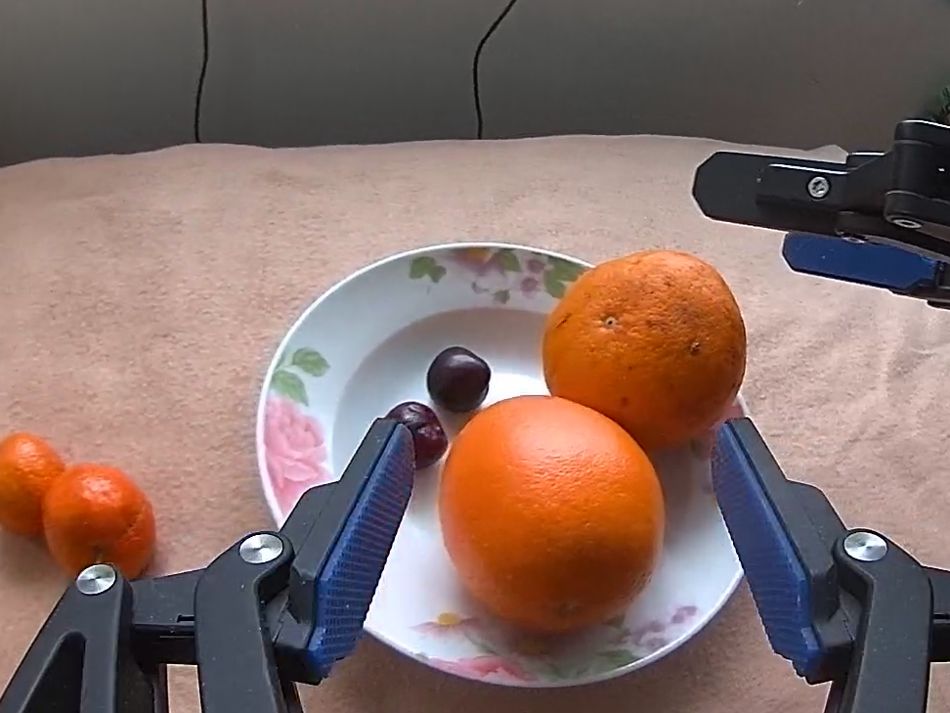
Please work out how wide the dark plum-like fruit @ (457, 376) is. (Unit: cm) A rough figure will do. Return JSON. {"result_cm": 2}
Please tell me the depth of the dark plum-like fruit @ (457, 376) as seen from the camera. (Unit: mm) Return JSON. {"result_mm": 216}
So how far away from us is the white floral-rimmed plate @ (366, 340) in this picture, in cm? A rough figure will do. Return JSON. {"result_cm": 22}
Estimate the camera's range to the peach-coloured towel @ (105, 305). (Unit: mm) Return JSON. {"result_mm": 212}
